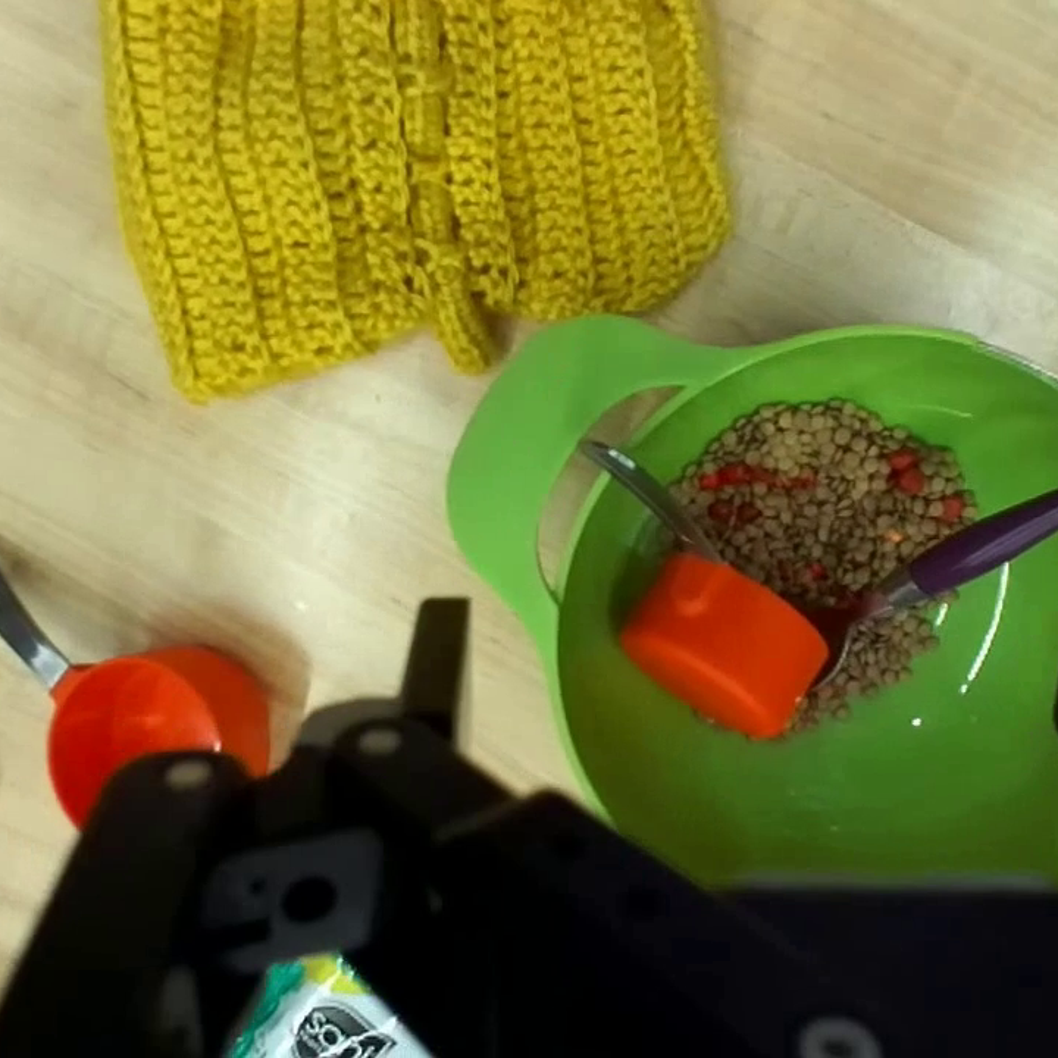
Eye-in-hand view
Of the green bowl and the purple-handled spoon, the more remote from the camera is the green bowl.
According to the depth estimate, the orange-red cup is 32.4 centimeters from the camera.
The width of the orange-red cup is 5.9 centimeters.
